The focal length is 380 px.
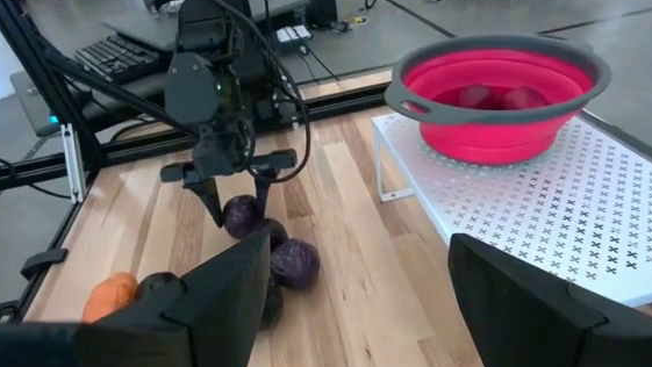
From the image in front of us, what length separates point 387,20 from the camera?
13.650 feet

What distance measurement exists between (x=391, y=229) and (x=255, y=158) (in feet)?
0.70

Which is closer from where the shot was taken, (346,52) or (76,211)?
(76,211)

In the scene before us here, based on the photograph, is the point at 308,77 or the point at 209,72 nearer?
the point at 209,72

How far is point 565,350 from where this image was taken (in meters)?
0.06

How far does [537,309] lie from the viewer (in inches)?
2.69

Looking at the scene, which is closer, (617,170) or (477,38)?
(617,170)

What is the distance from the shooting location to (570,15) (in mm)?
3527

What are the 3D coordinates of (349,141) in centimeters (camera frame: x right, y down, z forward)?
(4.5, -8.2, 73.1)

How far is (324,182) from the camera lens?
63.7 cm

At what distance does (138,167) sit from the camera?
0.77 m

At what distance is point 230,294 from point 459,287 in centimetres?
6.0

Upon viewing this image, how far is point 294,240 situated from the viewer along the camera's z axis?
18.44 inches

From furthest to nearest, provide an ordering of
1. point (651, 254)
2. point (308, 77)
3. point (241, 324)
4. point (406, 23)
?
point (406, 23) → point (308, 77) → point (651, 254) → point (241, 324)

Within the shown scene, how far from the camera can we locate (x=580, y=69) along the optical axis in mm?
384

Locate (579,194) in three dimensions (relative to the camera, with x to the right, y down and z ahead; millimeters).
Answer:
(232, 10, 343)

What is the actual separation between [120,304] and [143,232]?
0.635ft

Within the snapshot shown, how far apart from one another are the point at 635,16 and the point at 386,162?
396.6 cm

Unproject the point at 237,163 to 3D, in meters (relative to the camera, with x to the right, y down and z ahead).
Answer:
(-0.106, -0.024, 0.448)

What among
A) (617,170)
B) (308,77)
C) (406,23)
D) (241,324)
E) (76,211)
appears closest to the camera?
(241,324)

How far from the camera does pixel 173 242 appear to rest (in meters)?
0.57

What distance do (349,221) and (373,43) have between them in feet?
11.28

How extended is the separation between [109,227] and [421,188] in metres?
0.52
